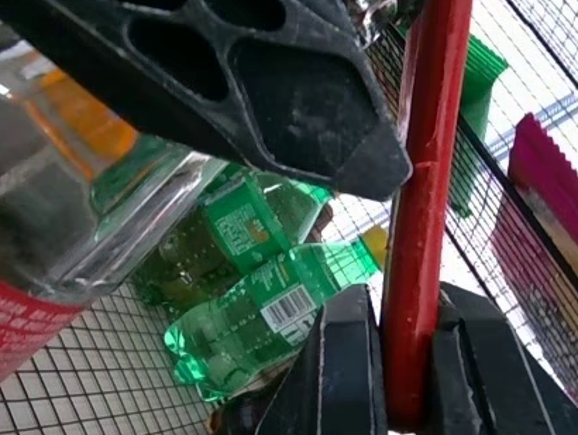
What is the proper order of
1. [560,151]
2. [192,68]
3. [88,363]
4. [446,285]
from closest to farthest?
[192,68], [446,285], [560,151], [88,363]

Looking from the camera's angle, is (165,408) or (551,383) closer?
(551,383)

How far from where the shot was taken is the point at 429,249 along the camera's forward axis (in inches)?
3.01

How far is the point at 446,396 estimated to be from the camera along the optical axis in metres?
0.07

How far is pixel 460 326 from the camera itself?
3.07 inches

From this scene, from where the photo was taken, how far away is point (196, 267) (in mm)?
391

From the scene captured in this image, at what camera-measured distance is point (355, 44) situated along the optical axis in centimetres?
6.5

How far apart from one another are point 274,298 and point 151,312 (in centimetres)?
9.6

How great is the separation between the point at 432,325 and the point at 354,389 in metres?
0.02

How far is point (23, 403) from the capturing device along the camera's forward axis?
0.23 meters

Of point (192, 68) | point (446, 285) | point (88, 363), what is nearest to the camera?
point (192, 68)

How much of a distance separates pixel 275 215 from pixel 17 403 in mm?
201

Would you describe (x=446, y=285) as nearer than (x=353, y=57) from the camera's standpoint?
No

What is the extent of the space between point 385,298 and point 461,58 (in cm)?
3.6

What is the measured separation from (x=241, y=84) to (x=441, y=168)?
0.03 meters

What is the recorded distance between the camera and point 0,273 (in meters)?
0.09

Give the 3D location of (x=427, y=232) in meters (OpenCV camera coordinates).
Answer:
(0.019, 0.002, 0.076)

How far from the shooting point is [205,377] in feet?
1.22

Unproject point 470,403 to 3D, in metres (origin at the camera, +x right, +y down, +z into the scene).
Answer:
(0.022, 0.023, 0.065)

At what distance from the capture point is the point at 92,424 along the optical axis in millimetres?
261

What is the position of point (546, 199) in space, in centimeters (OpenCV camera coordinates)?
(10.3, -0.7, 21.5)

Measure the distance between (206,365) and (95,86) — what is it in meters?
0.33

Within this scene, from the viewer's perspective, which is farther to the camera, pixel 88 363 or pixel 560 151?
pixel 88 363
